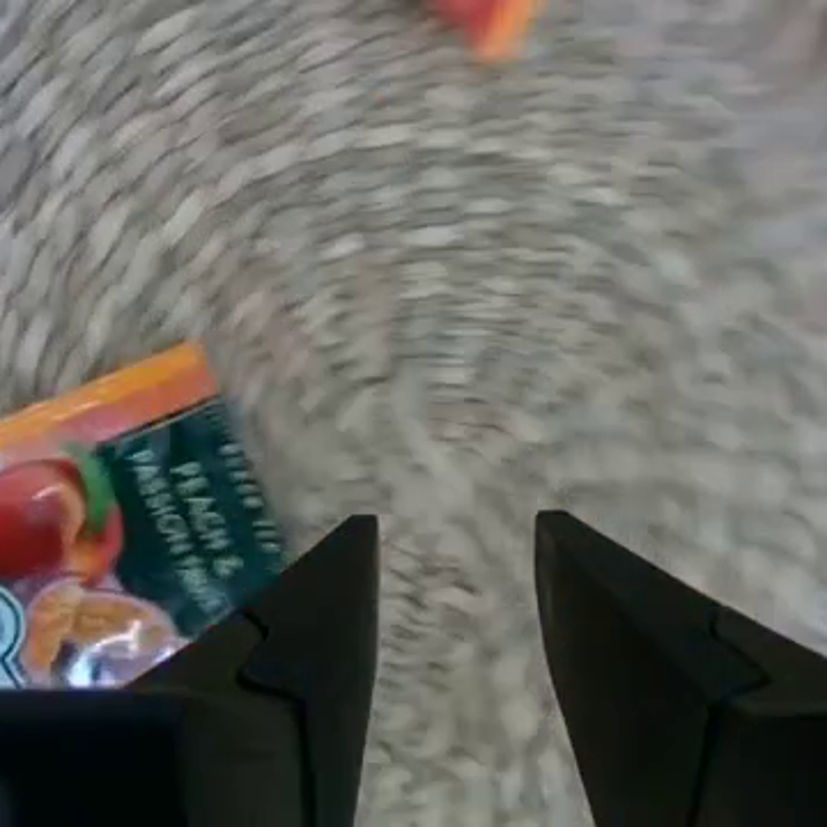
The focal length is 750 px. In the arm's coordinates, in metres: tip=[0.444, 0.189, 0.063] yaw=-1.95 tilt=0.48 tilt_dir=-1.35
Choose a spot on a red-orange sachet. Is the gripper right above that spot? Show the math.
Red-orange sachet: pixel (35, 552)
Spot straight below the gripper: (347, 493)
Gap right in the image ~ -0.060 m
Gap up in the image ~ -0.007 m
Image right, in the arm's axes = (cos(yaw), sin(yaw)) = (cos(-1.95), sin(-1.95)) = (-0.370, -0.929)
Image up, in the arm's axes = (-sin(yaw), cos(yaw)) = (0.929, -0.370)
Move = gap right * image right + gap up * image up = -0.060 * (-0.370, -0.929) + (-0.007) * (0.929, -0.370) = (0.016, 0.058) m
Goal = tip + move = (0.444, 0.189) + (0.016, 0.058) = (0.460, 0.247) m
Distance to move = sqrt(0.016**2 + 0.058**2) = 0.060 m
Lined up (within 0.02 m)? 0.060 >= 0.02, so no
